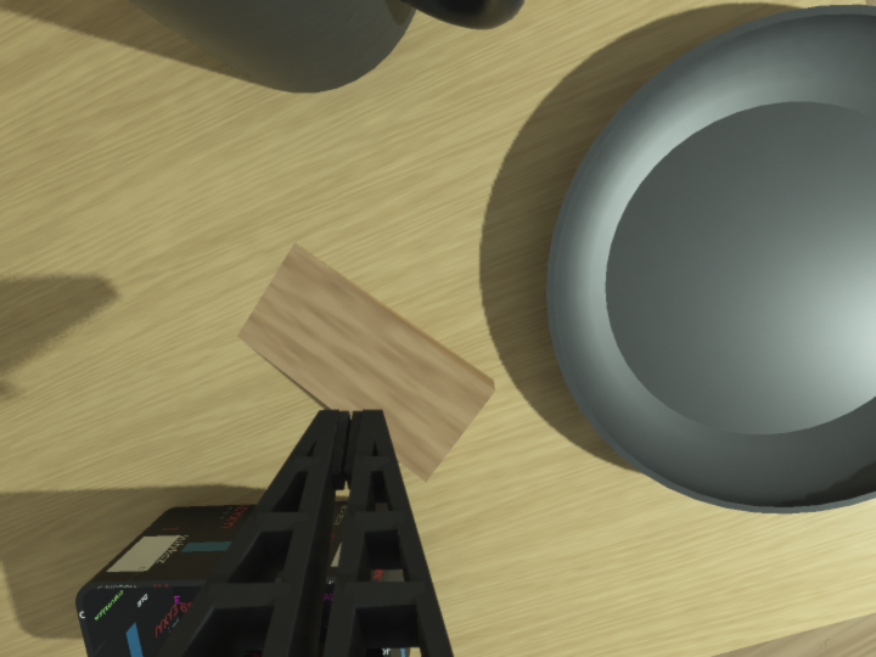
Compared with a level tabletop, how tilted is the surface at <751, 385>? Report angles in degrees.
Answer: 0°
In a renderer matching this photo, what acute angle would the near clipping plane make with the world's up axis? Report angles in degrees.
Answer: 78°
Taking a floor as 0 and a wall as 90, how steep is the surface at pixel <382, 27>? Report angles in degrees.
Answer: 90°
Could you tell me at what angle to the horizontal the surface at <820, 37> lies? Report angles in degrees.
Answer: 42°
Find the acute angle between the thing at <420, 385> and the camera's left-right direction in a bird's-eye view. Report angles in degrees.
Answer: 35°
